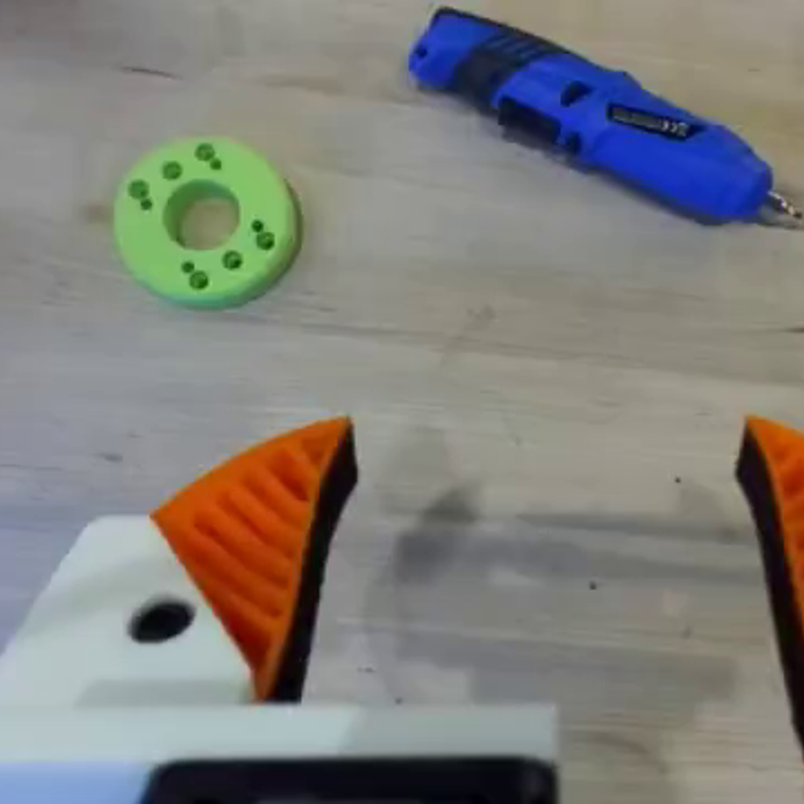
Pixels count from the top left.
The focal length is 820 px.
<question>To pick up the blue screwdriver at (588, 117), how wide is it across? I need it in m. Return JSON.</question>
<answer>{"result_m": 0.056}</answer>
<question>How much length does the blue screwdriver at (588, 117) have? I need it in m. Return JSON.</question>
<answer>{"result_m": 0.237}</answer>
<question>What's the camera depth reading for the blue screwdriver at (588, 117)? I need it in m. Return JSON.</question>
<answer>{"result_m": 0.434}</answer>
